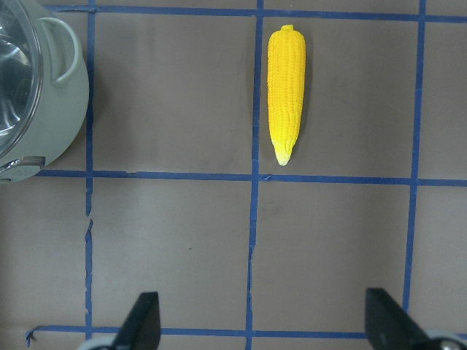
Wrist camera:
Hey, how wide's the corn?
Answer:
4.7 centimetres
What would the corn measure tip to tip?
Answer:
19.0 centimetres
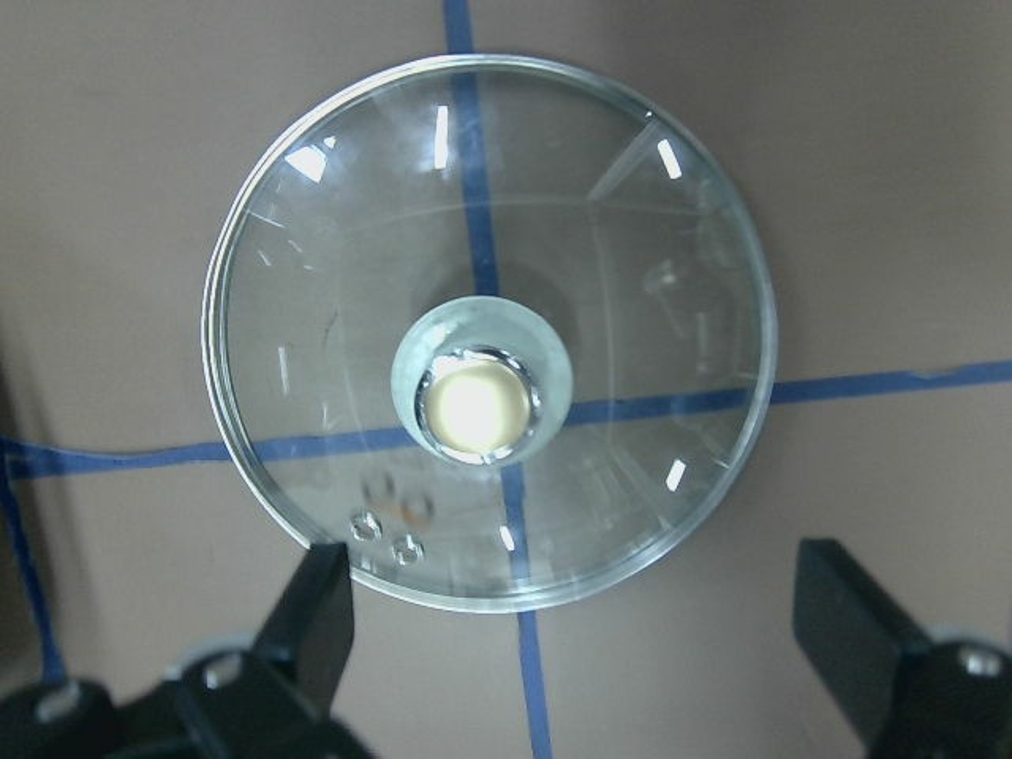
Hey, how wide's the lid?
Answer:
23.7 centimetres
